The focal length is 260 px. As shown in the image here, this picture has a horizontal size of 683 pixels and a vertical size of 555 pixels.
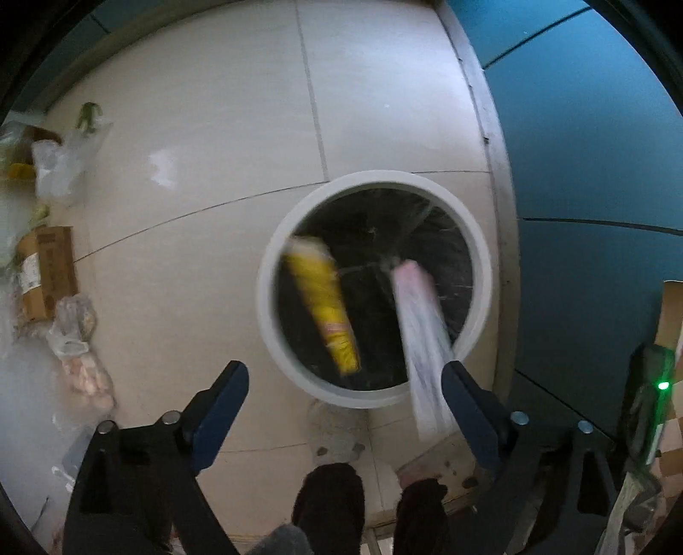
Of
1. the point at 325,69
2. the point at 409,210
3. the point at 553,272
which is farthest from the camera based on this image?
the point at 325,69

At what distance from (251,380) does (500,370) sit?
1.951 feet

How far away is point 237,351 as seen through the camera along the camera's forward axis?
48.7 centimetres

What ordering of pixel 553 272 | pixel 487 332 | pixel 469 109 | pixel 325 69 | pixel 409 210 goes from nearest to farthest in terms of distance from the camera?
pixel 409 210 < pixel 553 272 < pixel 325 69 < pixel 469 109 < pixel 487 332

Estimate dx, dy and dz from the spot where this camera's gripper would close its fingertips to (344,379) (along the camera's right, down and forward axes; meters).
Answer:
(0.005, 0.067, 0.145)

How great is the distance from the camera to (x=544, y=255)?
35.2 cm

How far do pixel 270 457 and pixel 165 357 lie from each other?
1.233 feet

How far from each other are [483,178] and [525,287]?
263 millimetres

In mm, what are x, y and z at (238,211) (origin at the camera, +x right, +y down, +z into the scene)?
(-186, -141, 431)

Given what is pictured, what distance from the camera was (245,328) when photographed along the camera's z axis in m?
0.480

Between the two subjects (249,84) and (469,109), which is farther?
(469,109)

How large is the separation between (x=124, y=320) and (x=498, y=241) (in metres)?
0.881

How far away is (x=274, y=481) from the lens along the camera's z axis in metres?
0.593

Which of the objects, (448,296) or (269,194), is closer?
(448,296)

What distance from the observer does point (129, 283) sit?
41.7 cm

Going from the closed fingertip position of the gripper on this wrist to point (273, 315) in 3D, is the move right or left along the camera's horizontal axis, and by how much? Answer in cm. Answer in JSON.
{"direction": "left", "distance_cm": 6.4}

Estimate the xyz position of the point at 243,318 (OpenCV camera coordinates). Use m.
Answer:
(-0.190, 0.059, 0.475)

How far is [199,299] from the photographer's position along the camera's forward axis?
453 millimetres

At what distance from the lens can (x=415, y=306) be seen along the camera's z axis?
0.812 feet

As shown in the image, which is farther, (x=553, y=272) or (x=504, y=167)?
(x=504, y=167)

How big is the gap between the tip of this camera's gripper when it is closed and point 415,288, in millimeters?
147

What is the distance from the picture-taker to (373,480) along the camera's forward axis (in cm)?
64.9

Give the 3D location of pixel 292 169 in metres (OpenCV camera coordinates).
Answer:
(-0.088, -0.218, 0.429)

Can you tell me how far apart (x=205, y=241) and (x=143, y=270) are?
0.164 m

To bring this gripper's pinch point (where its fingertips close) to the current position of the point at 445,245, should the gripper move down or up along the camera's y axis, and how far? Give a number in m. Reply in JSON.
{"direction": "up", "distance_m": 0.087}

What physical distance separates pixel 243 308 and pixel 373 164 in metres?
0.373

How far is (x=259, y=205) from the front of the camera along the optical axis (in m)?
0.435
